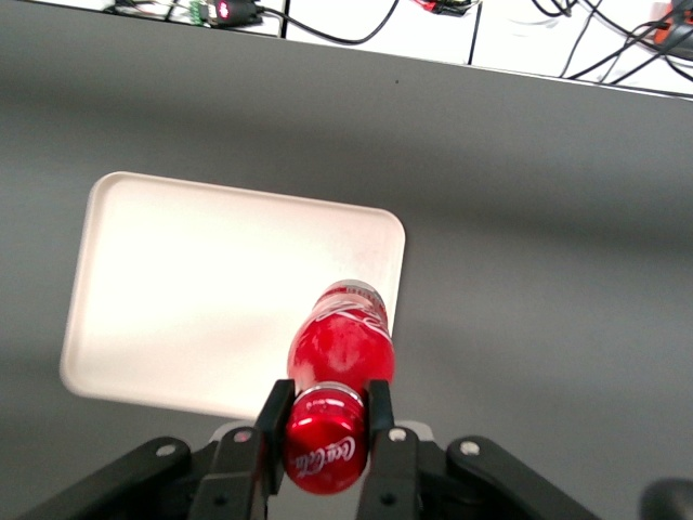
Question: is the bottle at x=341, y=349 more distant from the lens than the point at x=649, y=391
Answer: No.

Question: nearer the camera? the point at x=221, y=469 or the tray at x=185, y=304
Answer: The point at x=221, y=469.

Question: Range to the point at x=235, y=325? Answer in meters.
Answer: 0.498 m.

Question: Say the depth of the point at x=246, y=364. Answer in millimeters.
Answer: 497 mm.

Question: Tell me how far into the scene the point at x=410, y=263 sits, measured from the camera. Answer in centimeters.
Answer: 50.9 cm.

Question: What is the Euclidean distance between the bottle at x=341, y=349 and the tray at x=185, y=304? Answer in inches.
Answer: 15.3 in.

